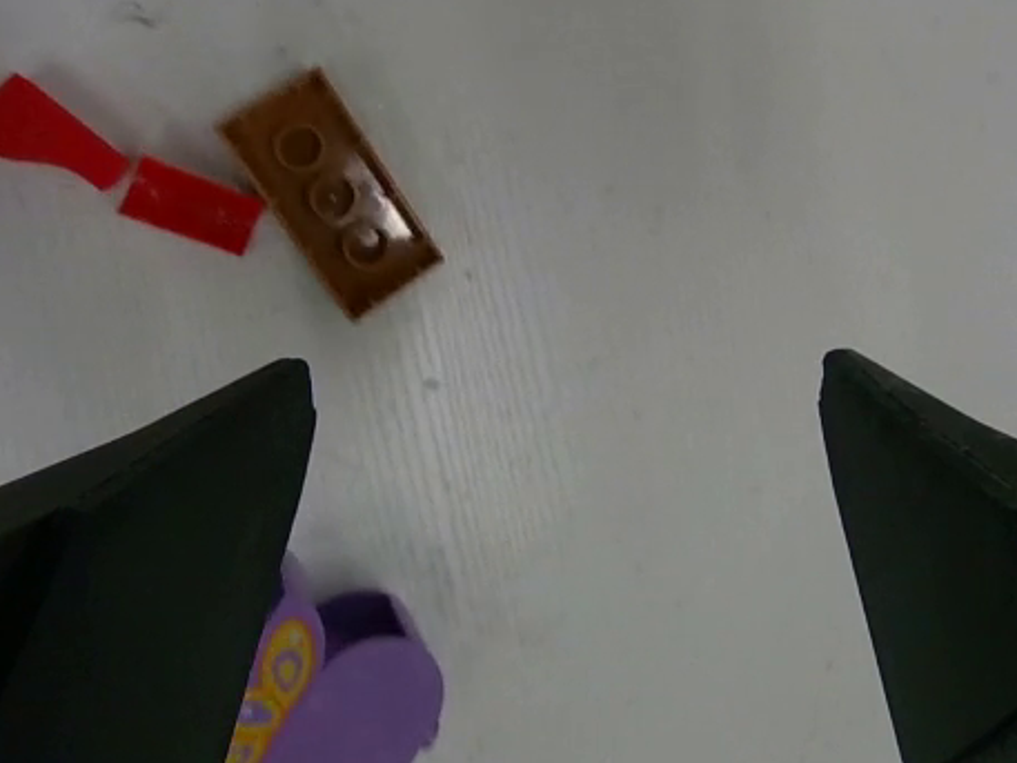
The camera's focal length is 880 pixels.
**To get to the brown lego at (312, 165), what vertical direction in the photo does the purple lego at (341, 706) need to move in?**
up

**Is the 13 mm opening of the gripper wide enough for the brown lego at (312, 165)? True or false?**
false

